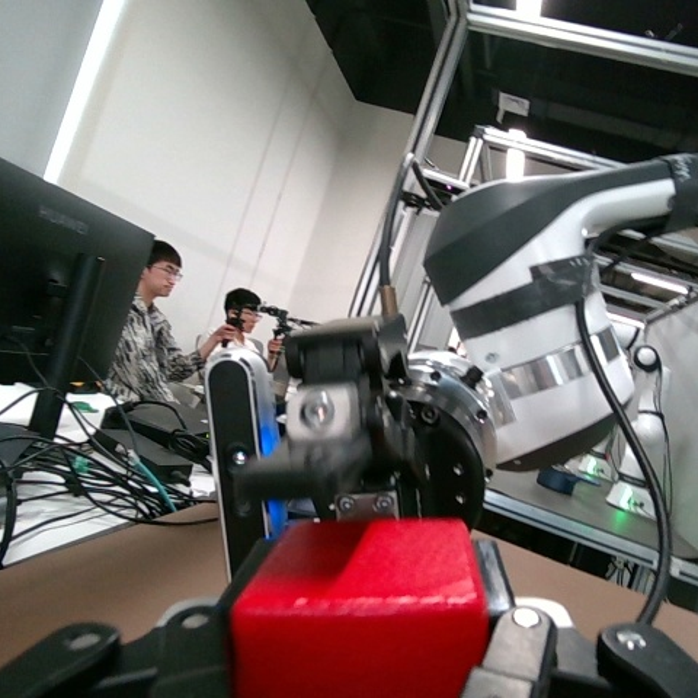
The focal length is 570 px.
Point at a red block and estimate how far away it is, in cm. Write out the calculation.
Location: (356, 610)
Edges: (233, 608), (486, 608)
Span in the image = 486 − 233 = 253 px
Real span ≈ 4.7 cm
Distance = focal length × real span ÷ span in the image = 570 × 4.7 ÷ 253 = 10.6 cm
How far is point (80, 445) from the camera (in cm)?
92.5
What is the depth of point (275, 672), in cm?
10.2
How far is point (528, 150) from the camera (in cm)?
200.4
